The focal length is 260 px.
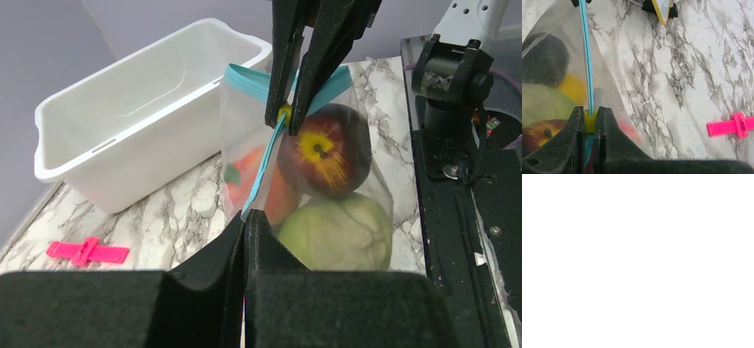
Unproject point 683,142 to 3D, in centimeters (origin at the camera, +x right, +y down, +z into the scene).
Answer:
(8.1, 10.1, 48.4)

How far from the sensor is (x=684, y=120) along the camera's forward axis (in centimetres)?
49.7

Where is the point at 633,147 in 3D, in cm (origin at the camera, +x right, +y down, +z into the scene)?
(-0.2, 2.0, 8.8)

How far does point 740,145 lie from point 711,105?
10.1 cm

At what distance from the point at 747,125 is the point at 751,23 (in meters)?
0.27

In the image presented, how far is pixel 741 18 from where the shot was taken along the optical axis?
0.65 metres

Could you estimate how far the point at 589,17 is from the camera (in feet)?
1.48

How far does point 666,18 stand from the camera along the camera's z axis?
1.660ft

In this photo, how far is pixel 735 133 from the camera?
548mm

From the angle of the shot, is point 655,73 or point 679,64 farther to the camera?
point 679,64

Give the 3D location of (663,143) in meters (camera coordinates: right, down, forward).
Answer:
(0.043, 0.099, 0.464)

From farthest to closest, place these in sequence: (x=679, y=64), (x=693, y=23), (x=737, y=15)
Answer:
(x=737, y=15) → (x=693, y=23) → (x=679, y=64)

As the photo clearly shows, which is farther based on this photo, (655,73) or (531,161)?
(655,73)

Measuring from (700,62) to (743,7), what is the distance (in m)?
0.23

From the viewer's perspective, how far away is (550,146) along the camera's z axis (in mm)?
86

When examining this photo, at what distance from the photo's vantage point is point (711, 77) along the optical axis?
1.827 ft

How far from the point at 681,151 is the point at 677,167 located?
0.46m

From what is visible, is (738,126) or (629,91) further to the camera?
(738,126)

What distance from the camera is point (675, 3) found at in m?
0.51

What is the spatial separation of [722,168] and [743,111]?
583 millimetres

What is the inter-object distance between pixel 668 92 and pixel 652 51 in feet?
0.28

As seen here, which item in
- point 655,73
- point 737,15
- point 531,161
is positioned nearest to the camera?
point 531,161

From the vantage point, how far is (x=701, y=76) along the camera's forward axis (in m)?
0.54
